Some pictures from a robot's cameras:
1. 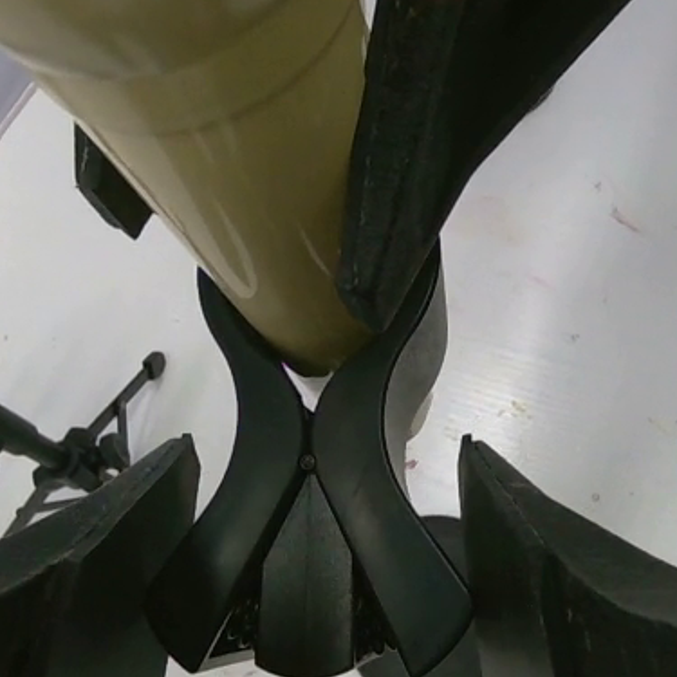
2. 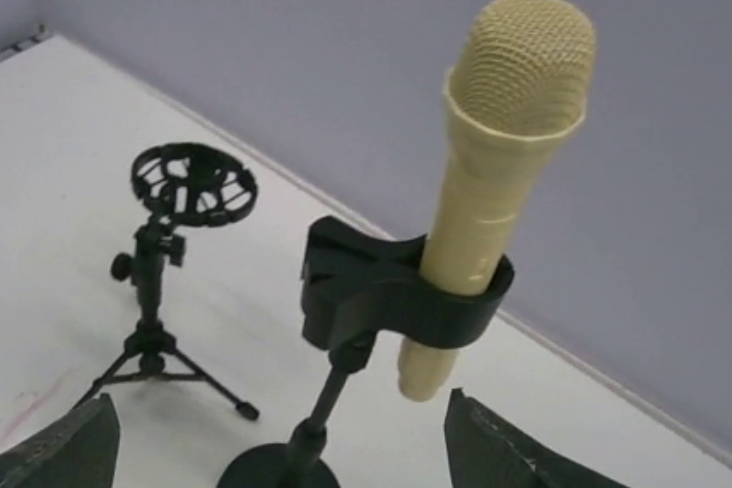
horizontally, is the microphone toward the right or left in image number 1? left
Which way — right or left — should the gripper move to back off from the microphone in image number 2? left
